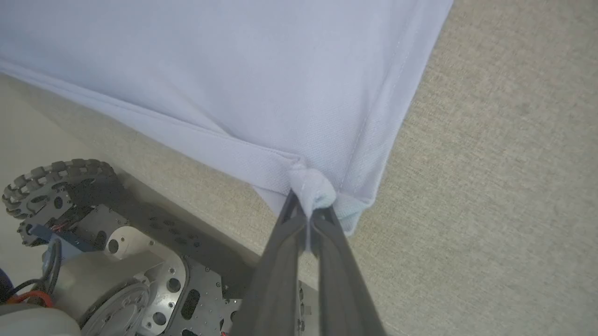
How distant is the surface at (386, 189) from the surface at (156, 67)? Reply in plain English. From the surface at (156, 67) to the surface at (386, 189) it is 183 mm.
I'm checking: the surface at (437, 306) further than 310 mm from the camera? Answer yes or no. no
Is the surface at (550, 247) out past 60 mm from the camera? Answer yes or no. yes
Length of the straight line joining the surface at (550, 247) and the surface at (349, 29)? Reply in plain English. The surface at (550, 247) and the surface at (349, 29) are 183 mm apart.
Please give distance of the surface at (257, 186) from the surface at (437, 306). Reply in plain English. The surface at (437, 306) lies at a distance from the surface at (257, 186) of about 134 mm.
what's the gap in depth from the surface at (257, 186) to the surface at (156, 67)
Reply in plain English. The extra depth of the surface at (156, 67) over the surface at (257, 186) is 22 mm.
camera to the surface at (349, 29) distance pls
Reply in plain English. The surface at (349, 29) lies at roughly 141 mm from the camera.
